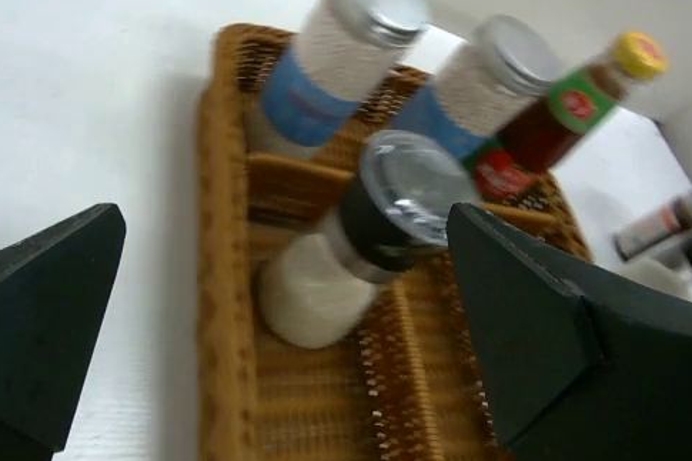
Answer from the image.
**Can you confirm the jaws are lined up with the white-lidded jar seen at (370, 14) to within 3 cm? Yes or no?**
No.

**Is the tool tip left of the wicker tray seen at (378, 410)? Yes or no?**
Yes.

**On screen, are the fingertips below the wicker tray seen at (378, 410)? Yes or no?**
No.

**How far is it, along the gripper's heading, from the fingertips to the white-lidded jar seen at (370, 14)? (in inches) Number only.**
6.3

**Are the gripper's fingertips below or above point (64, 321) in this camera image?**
Above.

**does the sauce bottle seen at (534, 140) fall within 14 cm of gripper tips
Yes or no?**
No.

